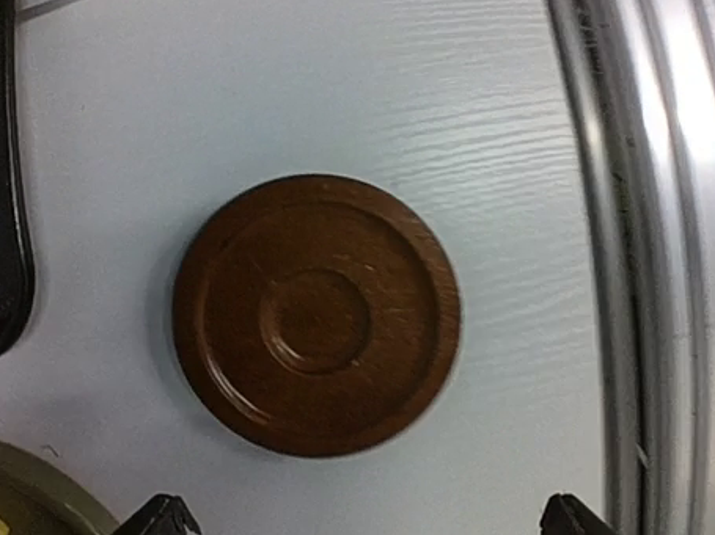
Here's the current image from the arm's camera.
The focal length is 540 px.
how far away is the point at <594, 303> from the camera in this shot It's roughly 208 mm from the lens.
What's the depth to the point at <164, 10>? 188 mm from the camera.
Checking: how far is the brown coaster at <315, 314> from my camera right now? Approximately 199 mm.
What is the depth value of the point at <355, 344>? I'd estimate 200 mm.
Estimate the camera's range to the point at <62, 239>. It's 199 mm away.
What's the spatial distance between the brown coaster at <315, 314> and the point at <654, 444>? Looks like 168 mm.
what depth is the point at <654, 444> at I'd estimate 214 mm.
